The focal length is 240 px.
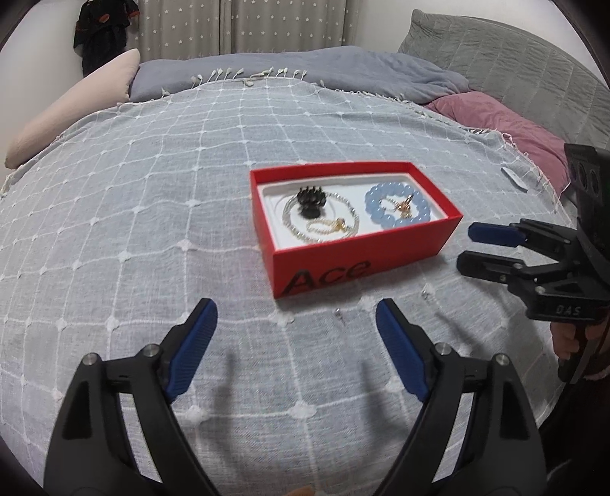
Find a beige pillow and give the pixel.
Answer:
(73, 111)

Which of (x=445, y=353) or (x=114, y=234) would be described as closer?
(x=445, y=353)

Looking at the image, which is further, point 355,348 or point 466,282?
point 466,282

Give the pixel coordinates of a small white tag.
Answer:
(515, 177)

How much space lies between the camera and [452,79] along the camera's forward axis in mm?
704

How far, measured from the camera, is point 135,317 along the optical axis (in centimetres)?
14.7

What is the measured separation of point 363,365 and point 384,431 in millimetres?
53

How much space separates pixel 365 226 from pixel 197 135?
33.2 cm

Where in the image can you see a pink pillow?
[507, 122]

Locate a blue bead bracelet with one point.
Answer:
(381, 191)

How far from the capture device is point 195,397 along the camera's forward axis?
0.392 feet

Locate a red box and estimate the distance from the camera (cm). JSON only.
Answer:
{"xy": [362, 260], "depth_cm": 17.0}

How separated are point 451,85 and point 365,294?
3.657 feet

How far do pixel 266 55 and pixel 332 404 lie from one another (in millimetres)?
1268

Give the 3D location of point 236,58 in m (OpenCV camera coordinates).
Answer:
(-0.249, -0.777, 0.760)

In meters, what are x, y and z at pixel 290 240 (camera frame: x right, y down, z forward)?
(-0.003, 0.000, 0.170)

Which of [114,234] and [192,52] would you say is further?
[192,52]

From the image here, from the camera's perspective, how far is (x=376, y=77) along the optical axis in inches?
32.27

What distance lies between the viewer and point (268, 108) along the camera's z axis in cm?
46.7

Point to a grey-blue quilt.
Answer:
(305, 65)

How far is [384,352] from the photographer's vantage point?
0.15 meters

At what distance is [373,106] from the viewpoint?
562 mm

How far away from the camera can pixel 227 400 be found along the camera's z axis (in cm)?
12.2
